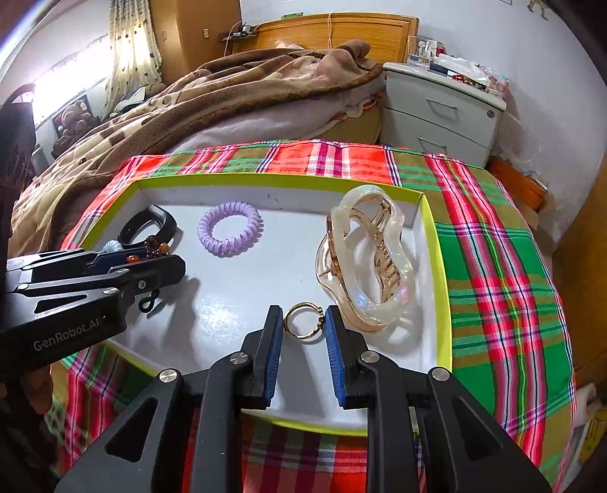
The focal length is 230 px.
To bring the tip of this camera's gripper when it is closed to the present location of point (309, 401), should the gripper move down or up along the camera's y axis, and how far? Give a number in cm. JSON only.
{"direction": "down", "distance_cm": 3.8}

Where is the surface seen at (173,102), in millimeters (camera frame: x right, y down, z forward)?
(-522, -620, 697)

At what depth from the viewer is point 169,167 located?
25.2 cm

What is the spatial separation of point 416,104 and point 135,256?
786 millimetres

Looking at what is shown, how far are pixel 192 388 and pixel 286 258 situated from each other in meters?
0.107

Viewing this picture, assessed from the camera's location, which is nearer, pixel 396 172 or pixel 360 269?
pixel 360 269

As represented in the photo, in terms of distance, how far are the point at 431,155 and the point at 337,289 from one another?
0.760ft

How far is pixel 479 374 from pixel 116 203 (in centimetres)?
32.9

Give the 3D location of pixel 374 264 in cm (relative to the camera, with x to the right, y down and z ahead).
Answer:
(4.7, 0.6, 14.7)

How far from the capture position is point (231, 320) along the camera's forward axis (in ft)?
0.429

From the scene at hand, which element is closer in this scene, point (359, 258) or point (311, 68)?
point (359, 258)

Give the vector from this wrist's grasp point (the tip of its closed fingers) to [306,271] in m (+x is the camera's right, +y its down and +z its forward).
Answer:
(0.002, -0.026, 0.021)

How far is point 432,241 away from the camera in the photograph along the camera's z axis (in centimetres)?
12.5

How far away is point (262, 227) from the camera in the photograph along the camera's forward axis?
0.176 m

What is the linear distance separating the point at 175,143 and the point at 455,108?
73.4 cm

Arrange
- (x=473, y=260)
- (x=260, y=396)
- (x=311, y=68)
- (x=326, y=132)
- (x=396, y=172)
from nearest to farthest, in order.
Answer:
(x=260, y=396) → (x=473, y=260) → (x=396, y=172) → (x=326, y=132) → (x=311, y=68)

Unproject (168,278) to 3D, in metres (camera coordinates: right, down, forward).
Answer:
(-0.087, 0.016, 0.134)

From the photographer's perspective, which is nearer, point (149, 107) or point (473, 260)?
point (473, 260)

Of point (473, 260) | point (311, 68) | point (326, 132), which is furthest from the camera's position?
point (311, 68)

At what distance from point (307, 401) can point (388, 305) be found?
0.063m

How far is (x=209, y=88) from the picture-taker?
70.5 centimetres

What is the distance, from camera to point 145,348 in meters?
0.118

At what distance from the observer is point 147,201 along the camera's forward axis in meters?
0.210

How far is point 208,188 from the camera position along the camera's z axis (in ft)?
0.616

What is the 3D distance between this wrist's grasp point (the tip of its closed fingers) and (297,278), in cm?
2.8

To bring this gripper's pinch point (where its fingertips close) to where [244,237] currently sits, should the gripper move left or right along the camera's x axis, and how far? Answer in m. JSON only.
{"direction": "left", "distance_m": 0.042}

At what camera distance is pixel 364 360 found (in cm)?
7.3
